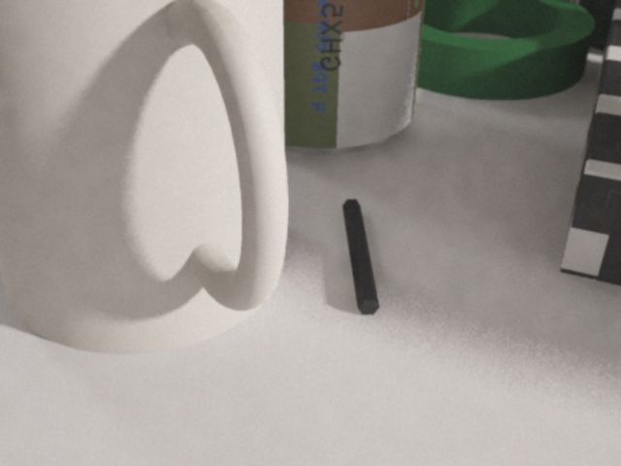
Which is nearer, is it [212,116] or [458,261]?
[212,116]

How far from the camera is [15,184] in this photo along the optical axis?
0.186 meters

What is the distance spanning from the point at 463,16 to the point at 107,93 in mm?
299

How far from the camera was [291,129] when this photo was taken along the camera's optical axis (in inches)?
11.67

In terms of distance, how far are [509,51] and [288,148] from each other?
114 mm

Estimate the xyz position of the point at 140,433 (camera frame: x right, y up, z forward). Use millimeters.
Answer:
(-42, -49, 188)

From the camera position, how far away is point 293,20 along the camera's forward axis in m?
0.272

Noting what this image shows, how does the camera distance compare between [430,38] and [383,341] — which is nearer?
[383,341]

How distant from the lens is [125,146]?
17.5cm

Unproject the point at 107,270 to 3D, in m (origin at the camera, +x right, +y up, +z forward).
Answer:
(-0.052, -0.010, 0.194)

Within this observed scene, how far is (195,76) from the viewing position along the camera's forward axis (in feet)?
0.568

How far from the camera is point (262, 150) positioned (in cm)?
15.0

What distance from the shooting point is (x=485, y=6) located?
418 millimetres

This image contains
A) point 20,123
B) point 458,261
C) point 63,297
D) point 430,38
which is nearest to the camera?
point 20,123

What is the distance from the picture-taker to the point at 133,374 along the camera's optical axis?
0.671 ft

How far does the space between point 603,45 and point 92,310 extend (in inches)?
12.27

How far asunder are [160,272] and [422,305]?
0.080 meters

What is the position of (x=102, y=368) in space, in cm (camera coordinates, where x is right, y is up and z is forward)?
(-5.6, -3.7, 20.6)

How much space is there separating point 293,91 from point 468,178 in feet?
0.245

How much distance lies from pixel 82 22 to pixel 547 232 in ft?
0.564

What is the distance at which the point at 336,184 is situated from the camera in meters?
0.288

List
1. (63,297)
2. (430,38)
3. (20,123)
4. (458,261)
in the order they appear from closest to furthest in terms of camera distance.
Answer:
(20,123), (63,297), (458,261), (430,38)
